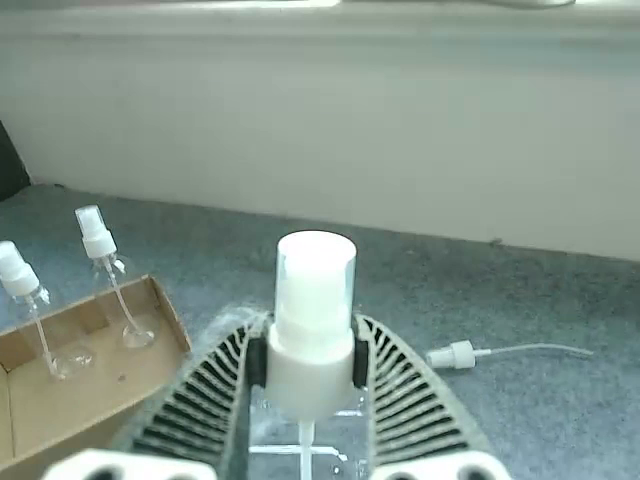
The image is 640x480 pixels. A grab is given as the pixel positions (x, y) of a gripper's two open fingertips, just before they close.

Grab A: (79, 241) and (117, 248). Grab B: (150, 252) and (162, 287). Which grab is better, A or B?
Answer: A

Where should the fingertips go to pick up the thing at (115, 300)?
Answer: [[65, 262], [133, 231]]

